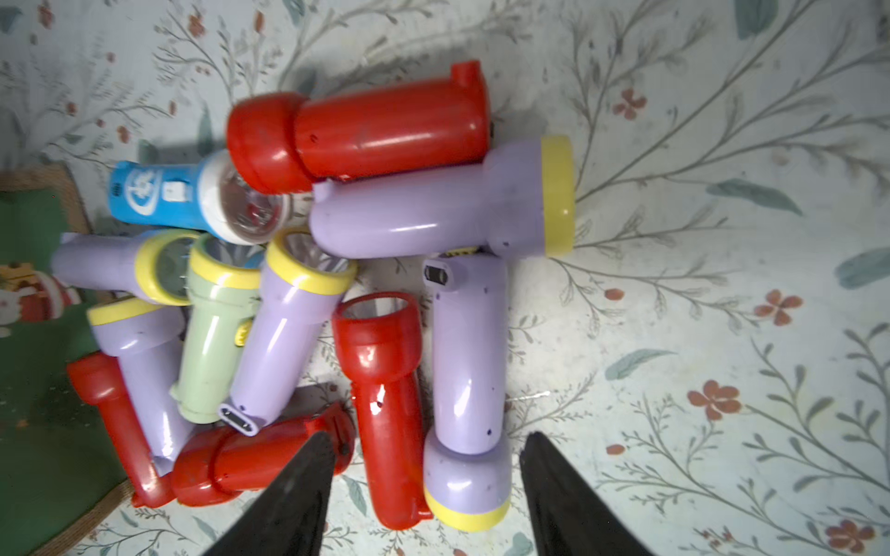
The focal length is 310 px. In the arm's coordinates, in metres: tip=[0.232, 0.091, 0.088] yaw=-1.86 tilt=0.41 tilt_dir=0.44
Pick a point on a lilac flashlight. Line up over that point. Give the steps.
Lilac flashlight: pixel (470, 355)
Where the gripper would land: (464, 373)
Error right in the picture ≈ 0.003 m
Error up in the picture ≈ 0.008 m
Picture right, in the arm's axes = (cos(yaw), sin(yaw)) = (cos(-1.86), sin(-1.86)) = (-0.285, -0.958)
Picture up, in the arm's axes = (-sin(yaw), cos(yaw)) = (0.958, -0.285)
Move = error right × picture right + error up × picture up = 0.003 × (-0.285, -0.958) + 0.008 × (0.958, -0.285) = (0.007, -0.005) m
Target = tip + move = (0.232, 0.091) + (0.007, -0.005) = (0.239, 0.086) m
Length of the move = √(0.007² + (-0.005)²) = 0.009 m
Lined up before moving (within 0.02 m)? 0.009 < 0.02, so yes
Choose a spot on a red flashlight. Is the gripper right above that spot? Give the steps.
Red flashlight: pixel (385, 408)
Where the gripper would land: (464, 373)
Error right in the picture ≈ -0.040 m
Error up in the picture ≈ -0.024 m
Picture right, in the arm's axes = (cos(yaw), sin(yaw)) = (cos(-1.86), sin(-1.86)) = (-0.285, -0.958)
Picture up, in the arm's axes = (-sin(yaw), cos(yaw)) = (0.958, -0.285)
Move = error right × picture right + error up × picture up = -0.040 × (-0.285, -0.958) + (-0.024) × (0.958, -0.285) = (-0.012, 0.045) m
Target = tip + move = (0.232, 0.091) + (-0.012, 0.045) = (0.220, 0.136) m
Length of the move = √((-0.012)² + 0.045²) = 0.047 m
Lined up (within 0.02 m)? 0.047 ≥ 0.02, so no
